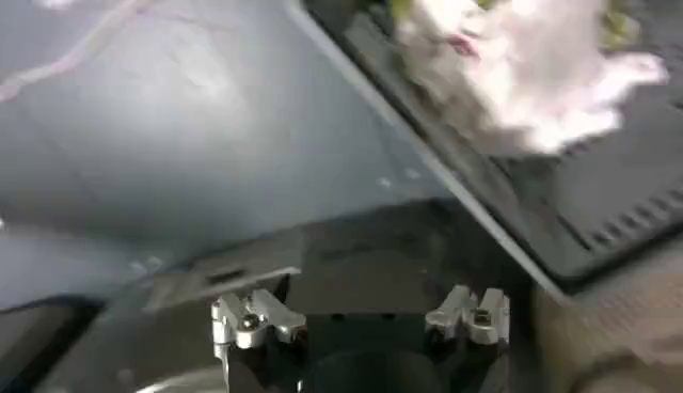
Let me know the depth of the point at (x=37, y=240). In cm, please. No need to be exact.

About 50 centimeters from the camera.

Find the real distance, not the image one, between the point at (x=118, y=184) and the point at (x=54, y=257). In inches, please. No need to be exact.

Around 7 inches.

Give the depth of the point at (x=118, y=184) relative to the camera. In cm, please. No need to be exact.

It's about 44 centimeters away.

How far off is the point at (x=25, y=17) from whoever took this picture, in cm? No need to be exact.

It's about 36 centimeters away.

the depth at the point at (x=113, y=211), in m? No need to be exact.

The depth is 0.47 meters.

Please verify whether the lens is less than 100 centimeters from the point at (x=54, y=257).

yes

